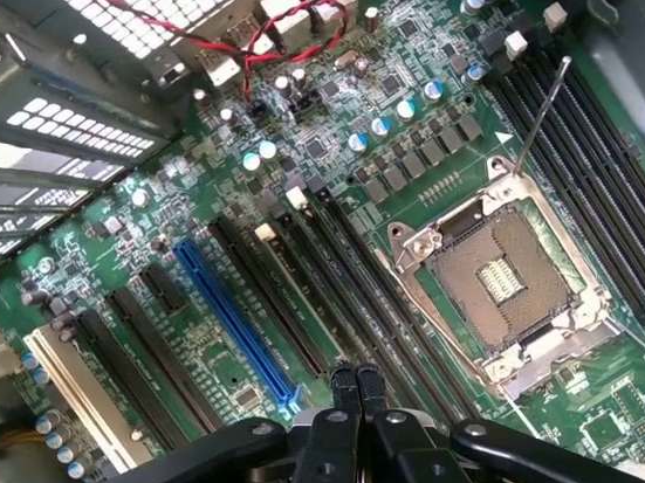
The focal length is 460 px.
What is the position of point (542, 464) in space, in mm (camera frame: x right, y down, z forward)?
(43, 43, 88)

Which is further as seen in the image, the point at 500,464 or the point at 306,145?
the point at 306,145

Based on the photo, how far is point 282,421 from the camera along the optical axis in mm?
226

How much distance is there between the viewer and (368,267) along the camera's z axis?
21.6 cm

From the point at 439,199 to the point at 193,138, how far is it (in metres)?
0.121

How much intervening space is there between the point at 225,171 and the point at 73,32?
0.090 metres

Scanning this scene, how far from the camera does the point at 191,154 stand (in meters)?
0.221

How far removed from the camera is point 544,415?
22.4 centimetres

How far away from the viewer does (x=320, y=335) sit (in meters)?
0.224

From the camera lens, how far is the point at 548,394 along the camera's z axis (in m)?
0.224

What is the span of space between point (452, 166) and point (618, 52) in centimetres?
8.6

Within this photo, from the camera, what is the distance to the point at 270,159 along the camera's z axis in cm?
21.9

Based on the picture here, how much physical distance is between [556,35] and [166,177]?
188mm

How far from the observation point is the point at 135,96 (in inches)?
7.32

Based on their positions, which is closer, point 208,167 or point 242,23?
point 242,23

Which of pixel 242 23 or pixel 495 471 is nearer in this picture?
pixel 495 471

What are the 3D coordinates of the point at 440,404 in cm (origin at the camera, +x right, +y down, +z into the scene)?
(5.7, 7.8, 21.9)

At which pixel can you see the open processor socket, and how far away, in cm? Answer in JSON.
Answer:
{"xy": [498, 282], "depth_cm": 22.0}
